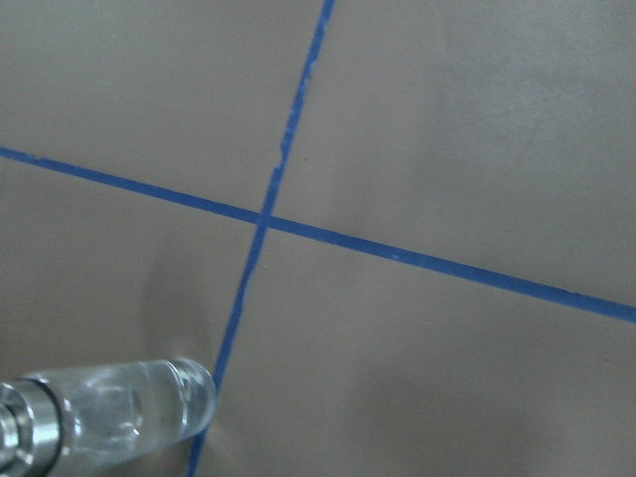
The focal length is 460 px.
Question: If I'm looking through this camera, how far away is the surface at <367, 233>? Tell me briefly.
Answer: Roughly 14 in from the viewpoint.

Question: Q: distance between the surface at <422, 359> and the surface at <497, 197>? Tell me briefly.
Answer: Somewhere around 5 in.

Question: How far is the surface at <576, 183> located from the surface at <367, 233>? Tell me briefly.
Answer: roughly 6 in

Question: What's the range from the camera to the surface at <113, 110>? Tell me briefly.
Answer: 19 in or so.

Question: Quick one: depth of the surface at <398, 290>? Tell me briefly.
Answer: I'd estimate 14 in.

Question: How far away from the viewer does the surface at <385, 339> sit? Tell me briefly.
Answer: It's roughly 13 in from the lens.

Question: Tell me the distance between the surface at <385, 339> and the surface at <113, 110>. Tell me briefly.
Answer: 15 in

